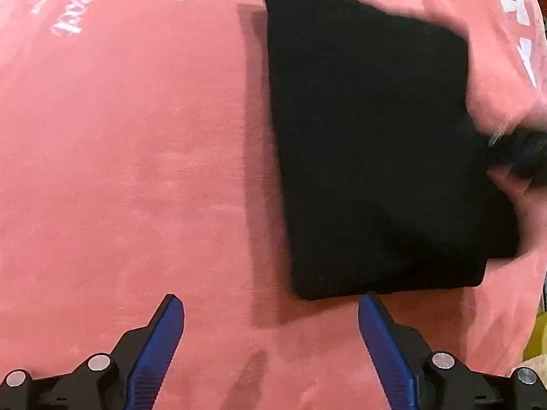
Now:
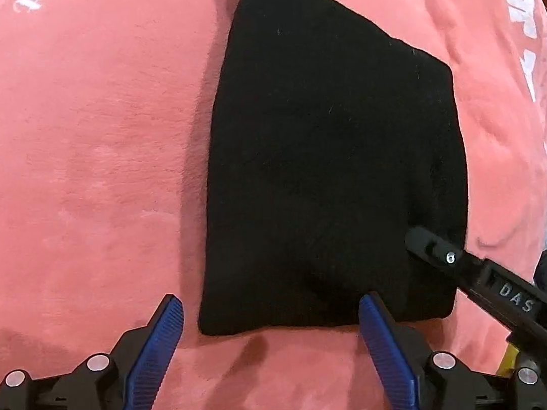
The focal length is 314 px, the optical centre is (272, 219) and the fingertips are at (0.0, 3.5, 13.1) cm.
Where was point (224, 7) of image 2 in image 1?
[255, 25]
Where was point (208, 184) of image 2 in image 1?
[282, 176]
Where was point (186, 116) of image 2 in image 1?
[242, 121]
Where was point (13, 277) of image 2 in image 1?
[84, 276]
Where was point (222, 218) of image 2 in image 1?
[295, 204]
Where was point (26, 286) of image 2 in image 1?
[98, 282]
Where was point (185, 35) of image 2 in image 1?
[226, 51]
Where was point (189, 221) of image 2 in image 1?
[255, 211]
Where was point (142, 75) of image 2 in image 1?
[196, 87]
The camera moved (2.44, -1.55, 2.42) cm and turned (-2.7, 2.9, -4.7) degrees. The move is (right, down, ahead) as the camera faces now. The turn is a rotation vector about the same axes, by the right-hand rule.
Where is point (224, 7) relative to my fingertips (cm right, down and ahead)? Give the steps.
Match in image 1: (255, 25)
Lens distortion: too large to triangulate
Depth ≈ 20.1 cm
Right of the camera ≈ -3.7 cm
Down from the camera ≈ -16.4 cm
Offset = (right, down, depth) − fingertips = (-3.7, -16.4, 20.1) − (0.0, 3.5, 13.1) = (-3.7, -19.9, 7.0) cm
Would closing now pinch that exact spot? no
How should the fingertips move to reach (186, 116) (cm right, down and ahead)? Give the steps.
Match in image 1: (242, 121)
Lens distortion: too large to triangulate
Depth ≈ 17.0 cm
Right of the camera ≈ -4.9 cm
Down from the camera ≈ -6.0 cm
Offset = (right, down, depth) − fingertips = (-4.9, -6.0, 17.0) − (0.0, 3.5, 13.1) = (-4.9, -9.5, 3.9) cm
Would closing now pinch that exact spot? no
